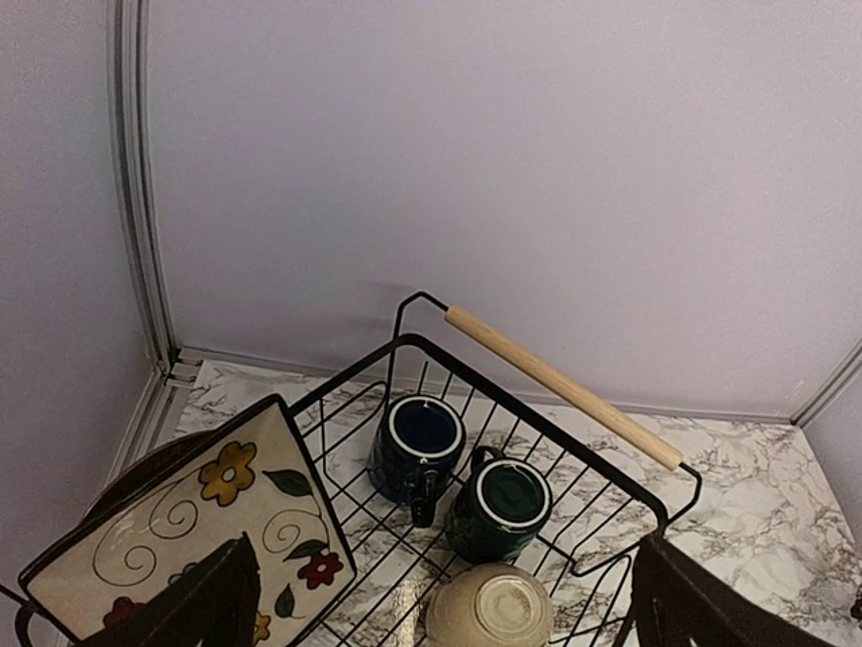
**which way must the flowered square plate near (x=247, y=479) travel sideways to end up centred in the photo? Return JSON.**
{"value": "right"}

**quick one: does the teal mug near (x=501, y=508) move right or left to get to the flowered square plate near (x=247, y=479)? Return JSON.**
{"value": "left"}

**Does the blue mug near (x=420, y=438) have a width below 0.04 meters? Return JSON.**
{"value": false}

